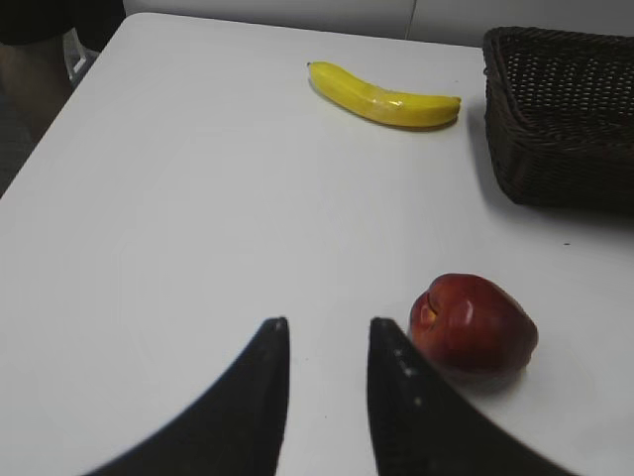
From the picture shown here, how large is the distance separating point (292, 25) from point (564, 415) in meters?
0.551

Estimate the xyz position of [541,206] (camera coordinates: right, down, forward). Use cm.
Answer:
(20.4, -1.4, 44.6)

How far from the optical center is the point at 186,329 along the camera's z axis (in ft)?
1.164

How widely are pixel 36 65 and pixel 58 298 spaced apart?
769 millimetres

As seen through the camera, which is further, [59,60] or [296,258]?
[59,60]

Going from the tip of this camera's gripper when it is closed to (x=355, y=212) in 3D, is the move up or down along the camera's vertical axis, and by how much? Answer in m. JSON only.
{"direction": "up", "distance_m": 0.043}

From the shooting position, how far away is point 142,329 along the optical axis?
1.160 feet

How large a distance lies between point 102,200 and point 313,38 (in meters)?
0.350

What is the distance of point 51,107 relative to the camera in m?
1.015

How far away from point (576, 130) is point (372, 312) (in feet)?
1.051

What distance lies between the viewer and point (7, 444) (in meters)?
0.307

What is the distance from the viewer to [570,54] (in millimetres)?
499

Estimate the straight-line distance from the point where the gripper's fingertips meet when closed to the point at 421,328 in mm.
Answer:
210

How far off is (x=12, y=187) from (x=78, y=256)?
110 mm

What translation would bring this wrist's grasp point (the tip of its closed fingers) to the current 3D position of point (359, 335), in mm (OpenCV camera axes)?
(28, 48, 236)

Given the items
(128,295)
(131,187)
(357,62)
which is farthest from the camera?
(357,62)

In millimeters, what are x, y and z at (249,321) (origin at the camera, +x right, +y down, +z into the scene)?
(-50, 74, 360)

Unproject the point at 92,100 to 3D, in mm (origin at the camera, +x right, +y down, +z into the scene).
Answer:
(-239, -129, 523)

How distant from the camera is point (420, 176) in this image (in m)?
0.469

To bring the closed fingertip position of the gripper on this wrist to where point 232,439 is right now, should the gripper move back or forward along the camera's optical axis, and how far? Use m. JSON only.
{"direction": "back", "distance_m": 0.051}

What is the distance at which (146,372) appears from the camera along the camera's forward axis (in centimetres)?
33.4

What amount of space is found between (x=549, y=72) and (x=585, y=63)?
3.5 centimetres

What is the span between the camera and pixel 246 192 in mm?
444

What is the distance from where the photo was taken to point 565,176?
0.402 meters

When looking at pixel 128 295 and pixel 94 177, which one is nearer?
pixel 128 295

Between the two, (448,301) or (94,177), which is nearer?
(448,301)

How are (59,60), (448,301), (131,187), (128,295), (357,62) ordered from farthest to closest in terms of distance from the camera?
(59,60), (357,62), (131,187), (128,295), (448,301)
